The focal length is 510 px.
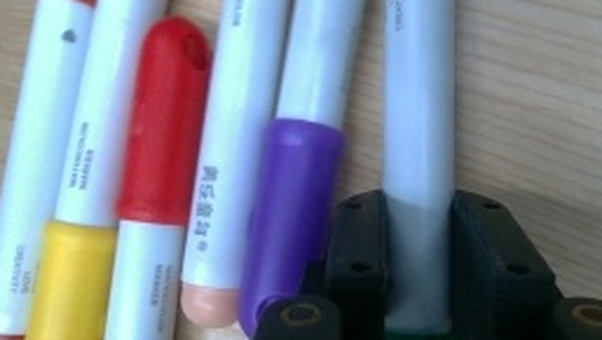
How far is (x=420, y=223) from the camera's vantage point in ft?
0.286

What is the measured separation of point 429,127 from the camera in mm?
89

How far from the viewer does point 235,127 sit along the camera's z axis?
11.3 centimetres

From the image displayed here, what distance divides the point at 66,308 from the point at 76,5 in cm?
7.1

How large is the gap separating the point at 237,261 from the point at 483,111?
0.206 ft

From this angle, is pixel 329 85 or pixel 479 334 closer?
pixel 479 334

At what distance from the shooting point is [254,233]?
0.108m

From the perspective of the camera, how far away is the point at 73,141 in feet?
0.410

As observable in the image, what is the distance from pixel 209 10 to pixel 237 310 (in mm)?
75

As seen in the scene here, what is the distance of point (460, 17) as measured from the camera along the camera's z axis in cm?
11.4

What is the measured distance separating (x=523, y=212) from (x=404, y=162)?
34 millimetres

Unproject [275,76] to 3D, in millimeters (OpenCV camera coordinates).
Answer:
(-5, -20, 115)

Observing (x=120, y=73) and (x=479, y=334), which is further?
(x=120, y=73)

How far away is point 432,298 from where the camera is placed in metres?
0.085

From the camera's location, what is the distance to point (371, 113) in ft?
0.387

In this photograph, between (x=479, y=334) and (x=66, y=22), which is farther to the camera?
(x=66, y=22)

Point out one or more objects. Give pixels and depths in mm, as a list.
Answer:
- green marker [418, 109]: 89 mm

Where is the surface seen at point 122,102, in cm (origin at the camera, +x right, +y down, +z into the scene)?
(-4.0, -1.5, 12.4)
